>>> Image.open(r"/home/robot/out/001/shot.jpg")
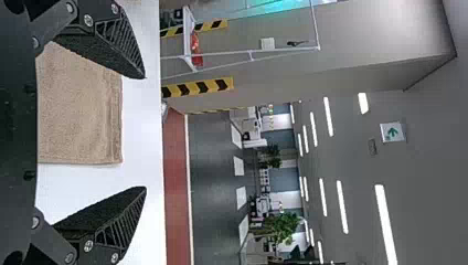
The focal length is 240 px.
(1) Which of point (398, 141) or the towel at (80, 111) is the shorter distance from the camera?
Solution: The towel at (80, 111).
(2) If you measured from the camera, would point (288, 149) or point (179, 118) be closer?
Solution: Point (179, 118).
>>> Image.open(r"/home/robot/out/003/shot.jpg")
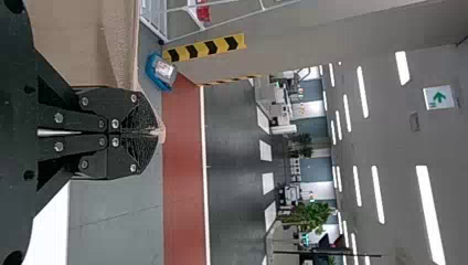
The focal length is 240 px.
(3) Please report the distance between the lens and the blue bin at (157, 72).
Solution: About 2.01 meters.
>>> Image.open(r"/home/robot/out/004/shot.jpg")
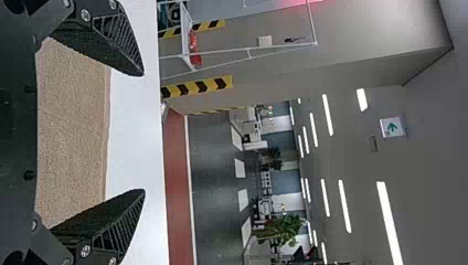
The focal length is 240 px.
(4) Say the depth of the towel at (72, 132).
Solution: About 0.35 meters.
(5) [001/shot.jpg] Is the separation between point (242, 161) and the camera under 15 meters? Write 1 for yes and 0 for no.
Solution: 1
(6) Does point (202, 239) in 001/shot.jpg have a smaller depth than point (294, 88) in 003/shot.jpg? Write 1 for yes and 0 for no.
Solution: 1
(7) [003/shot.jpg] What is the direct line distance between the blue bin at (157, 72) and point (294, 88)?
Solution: About 9.81 meters.
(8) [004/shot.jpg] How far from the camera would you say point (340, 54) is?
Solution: About 2.14 meters.
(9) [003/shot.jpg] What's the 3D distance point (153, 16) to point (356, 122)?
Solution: About 6.44 meters.
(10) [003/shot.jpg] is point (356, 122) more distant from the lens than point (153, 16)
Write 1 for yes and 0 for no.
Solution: 1
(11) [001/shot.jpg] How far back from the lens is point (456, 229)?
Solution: About 2.21 meters.
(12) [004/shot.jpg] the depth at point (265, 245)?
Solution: About 8.92 meters.
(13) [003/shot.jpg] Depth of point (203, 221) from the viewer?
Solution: About 2.79 meters.
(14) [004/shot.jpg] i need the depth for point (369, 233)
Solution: About 4.54 meters.
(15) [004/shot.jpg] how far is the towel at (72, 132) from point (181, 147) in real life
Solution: About 2.70 meters.
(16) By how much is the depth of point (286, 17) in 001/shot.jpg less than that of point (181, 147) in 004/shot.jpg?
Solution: 0.70 meters.
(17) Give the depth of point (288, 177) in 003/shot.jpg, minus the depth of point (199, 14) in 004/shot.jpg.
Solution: 10.17 meters.
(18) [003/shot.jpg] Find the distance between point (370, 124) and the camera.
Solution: About 5.54 meters.
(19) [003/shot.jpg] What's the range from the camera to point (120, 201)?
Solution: About 1.57 meters.
